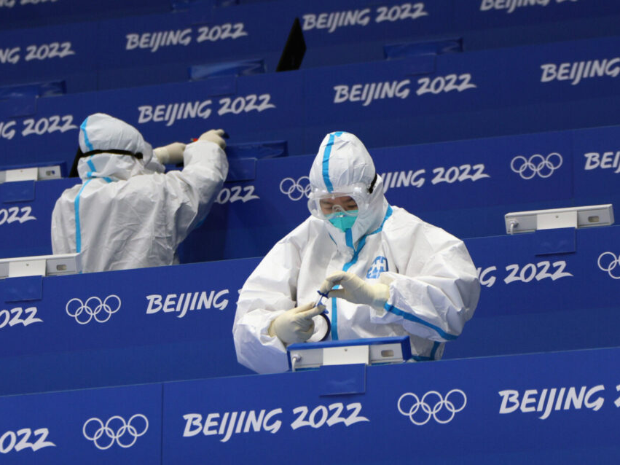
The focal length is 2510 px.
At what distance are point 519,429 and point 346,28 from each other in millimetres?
7718

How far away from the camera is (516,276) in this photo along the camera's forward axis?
9532mm

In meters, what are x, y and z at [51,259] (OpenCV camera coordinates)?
(-1.04, 0.11, 10.05)

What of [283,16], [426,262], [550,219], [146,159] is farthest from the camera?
[283,16]

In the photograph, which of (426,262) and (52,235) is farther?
(52,235)

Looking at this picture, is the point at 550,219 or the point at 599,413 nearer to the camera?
the point at 599,413

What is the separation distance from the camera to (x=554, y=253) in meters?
9.47

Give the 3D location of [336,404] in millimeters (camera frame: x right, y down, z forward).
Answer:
(76, 486, 7113)

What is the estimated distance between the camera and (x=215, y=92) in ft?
42.1

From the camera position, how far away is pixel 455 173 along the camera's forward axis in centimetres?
1095

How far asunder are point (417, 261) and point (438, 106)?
4257mm

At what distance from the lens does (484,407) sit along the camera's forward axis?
6.91 metres

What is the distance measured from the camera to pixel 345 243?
841cm

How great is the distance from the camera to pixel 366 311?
8.01 meters

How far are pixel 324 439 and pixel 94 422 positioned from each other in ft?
2.51

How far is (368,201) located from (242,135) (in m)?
4.47

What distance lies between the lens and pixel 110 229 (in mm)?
10632

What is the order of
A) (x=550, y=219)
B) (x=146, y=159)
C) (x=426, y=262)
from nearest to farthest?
(x=426, y=262) < (x=550, y=219) < (x=146, y=159)

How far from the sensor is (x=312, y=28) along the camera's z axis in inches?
570

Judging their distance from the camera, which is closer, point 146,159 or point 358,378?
point 358,378

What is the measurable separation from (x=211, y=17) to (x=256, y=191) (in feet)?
11.8

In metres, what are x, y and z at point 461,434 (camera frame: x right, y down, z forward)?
(0.42, 0.56, 6.93)

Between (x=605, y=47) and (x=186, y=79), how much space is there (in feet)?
10.5
